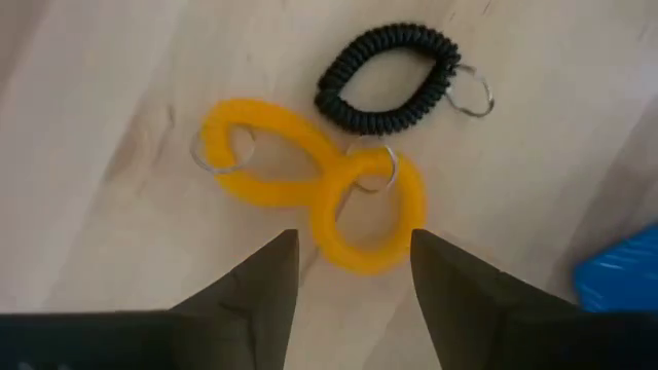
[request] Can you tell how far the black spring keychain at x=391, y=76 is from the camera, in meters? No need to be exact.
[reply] 0.14 meters
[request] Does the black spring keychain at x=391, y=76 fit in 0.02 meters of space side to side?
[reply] No
